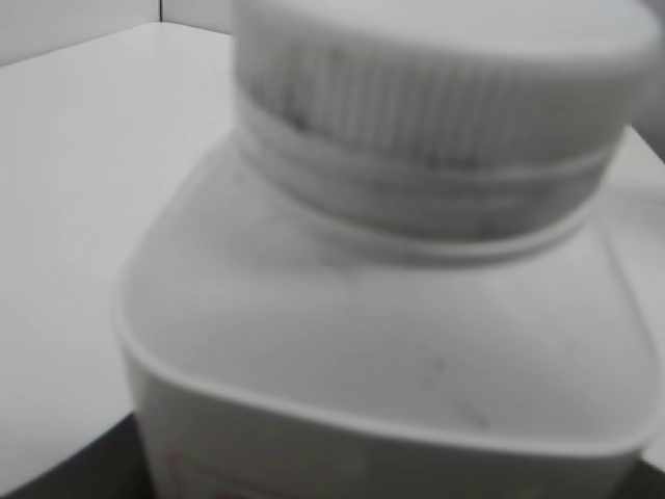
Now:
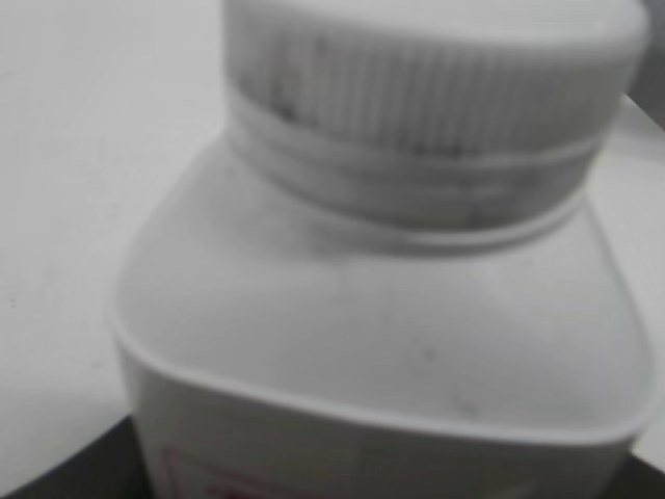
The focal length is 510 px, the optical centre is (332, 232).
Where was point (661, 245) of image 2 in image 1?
out of view
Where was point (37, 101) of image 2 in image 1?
[167, 163]
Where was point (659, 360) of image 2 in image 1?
out of view
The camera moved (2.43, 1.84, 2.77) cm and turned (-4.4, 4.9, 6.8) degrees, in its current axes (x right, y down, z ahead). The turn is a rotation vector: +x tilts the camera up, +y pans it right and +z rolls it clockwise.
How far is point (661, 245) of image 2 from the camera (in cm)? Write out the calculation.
In image 1: out of view, so can't triangulate
Depth by eye ≈ 22.6 cm
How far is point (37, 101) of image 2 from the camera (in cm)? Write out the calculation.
In image 1: (167, 163)
Lens distortion: small
With the camera's turn undone = (167, 163) rotated by (4.4, -4.9, -6.8) degrees = (105, 143)
Shift in x = 105 − 37 = 68 px
Pixels from centre = 105 − 332 = -227 px
Depth = (focal length × move right − pixels from centre × move ahead) / shift = (510 × 2.43 − (-227) × 2.77) / 68 = (1239.3 − (-628.79)) / 68 = 1868.09 / 68 = 27.5 cm
